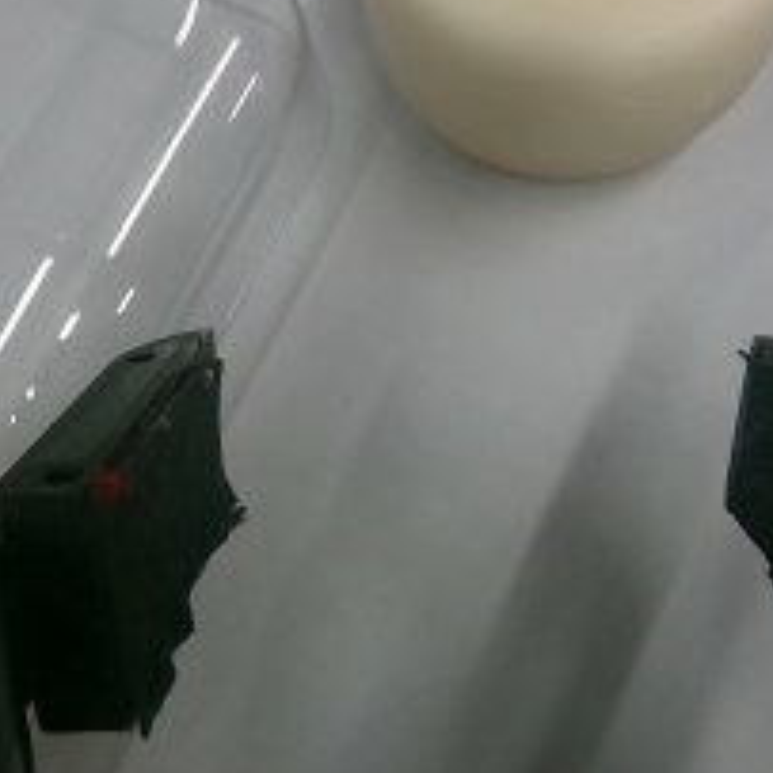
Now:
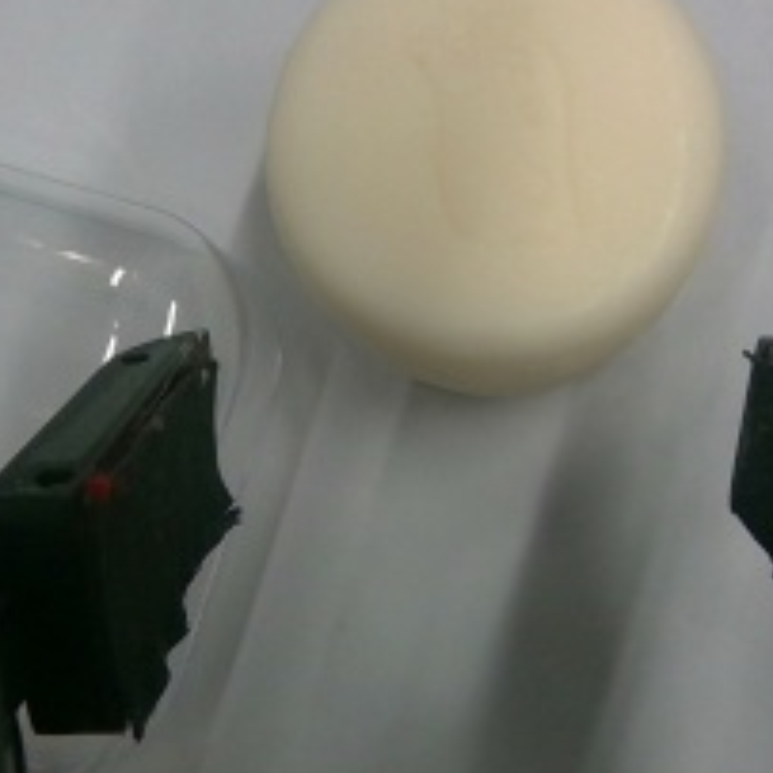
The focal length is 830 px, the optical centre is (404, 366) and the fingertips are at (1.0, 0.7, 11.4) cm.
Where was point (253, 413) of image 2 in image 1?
[292, 171]
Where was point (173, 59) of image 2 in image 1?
out of view
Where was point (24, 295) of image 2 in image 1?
[82, 20]
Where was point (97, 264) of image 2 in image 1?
out of view
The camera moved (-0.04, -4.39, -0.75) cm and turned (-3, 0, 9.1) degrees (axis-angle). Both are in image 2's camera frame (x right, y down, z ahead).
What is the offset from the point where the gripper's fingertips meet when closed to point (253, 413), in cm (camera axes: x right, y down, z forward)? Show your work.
Same point in image 1: (292, 171)
Lens distortion: small
With the camera's turn undone = (292, 171) rotated by (3, 0, -9.1) degrees = (257, 145)
Shift in y = 145 - 413 = -268 px
Pixels from centre = 145 - 366 = -221 px
Depth = (focal length * move down - pixels from centre * move ahead) / shift = (830 * (-4.39) - (-221) * (-0.75)) / (-268) = (-3643.7 - 165.75) / (-268) = -3809.45 / (-268) = 14.2 cm
Right of the camera = (x - centre x) * depth / focal length = (253 - 404) * 14.2 / 830 = -2.6 cm
Down from the camera = (y - centre y) * depth / focal length = (413 - 366) * 14.2 / 830 = 0.8 cm
Offset = (right, down, depth) - fingertips = (-2.6, 0.8, 14.2) - (1.0, 0.7, 11.4) = (-3.6, 0.1, 2.8) cm
Between the fingers? no
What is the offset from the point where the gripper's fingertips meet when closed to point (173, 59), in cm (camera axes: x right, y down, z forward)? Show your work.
Same point in image 1: out of view, so can't triangulate
Depth by eye ~ 15.6 cm
Right of the camera = (x - centre x) * depth / focal length = (173 - 404) * 15.6 / 830 = -4.3 cm
Down from the camera = (y - centre y) * depth / focal length = (59 - 366) * 15.6 / 830 = -5.8 cm
Offset = (right, down, depth) - fingertips = (-4.3, -5.8, 15.6) - (1.0, 0.7, 11.4) = (-5.3, -6.5, 4.2) cm
Between the fingers? no
